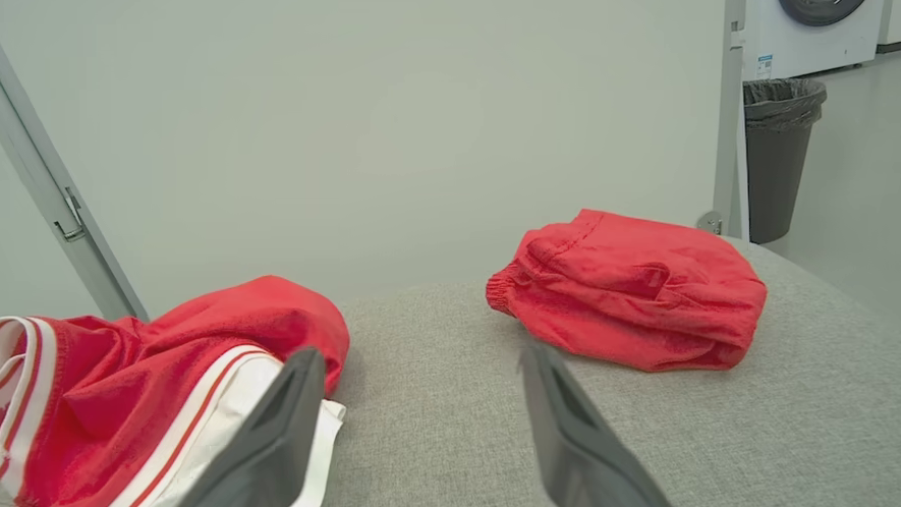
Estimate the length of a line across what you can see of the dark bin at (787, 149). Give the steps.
Physical span ≈ 30.3 cm
Edge pixels: (784, 80), (791, 223)
Span in the image = sqrt((791 - 784)^2 + (223 - 80)^2) = 143 px
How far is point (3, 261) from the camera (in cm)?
76.7
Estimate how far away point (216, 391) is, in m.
0.275
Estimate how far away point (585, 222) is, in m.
0.373
